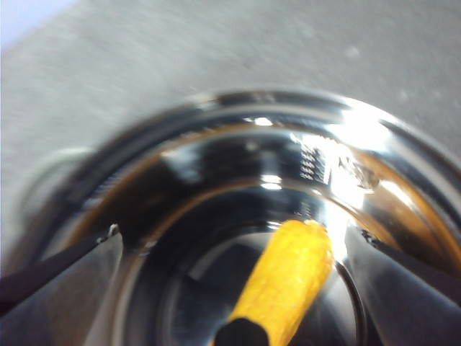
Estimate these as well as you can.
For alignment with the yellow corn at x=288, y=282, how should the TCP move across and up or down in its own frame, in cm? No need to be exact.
Right: 3 cm; down: 5 cm
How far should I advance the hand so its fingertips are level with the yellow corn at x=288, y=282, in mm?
32 mm
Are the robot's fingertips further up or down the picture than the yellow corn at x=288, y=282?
Up
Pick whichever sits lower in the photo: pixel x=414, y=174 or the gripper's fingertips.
The gripper's fingertips
